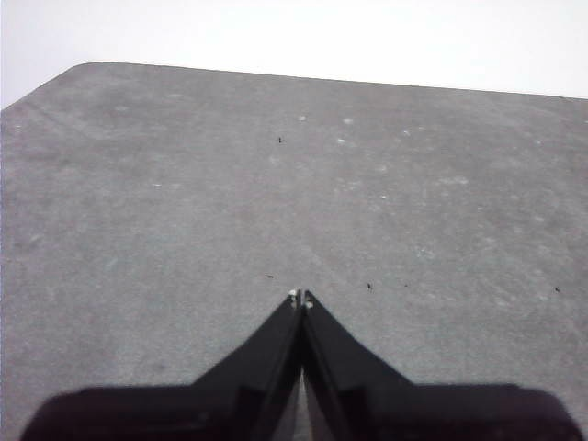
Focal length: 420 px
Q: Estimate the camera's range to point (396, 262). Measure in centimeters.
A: Looks like 33.1 cm.
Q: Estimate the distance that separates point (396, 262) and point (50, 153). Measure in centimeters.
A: Close to 36.0 cm.
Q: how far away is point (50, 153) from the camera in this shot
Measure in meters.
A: It's 0.429 m away.
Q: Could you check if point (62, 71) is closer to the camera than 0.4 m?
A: No
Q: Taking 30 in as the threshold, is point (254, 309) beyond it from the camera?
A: No
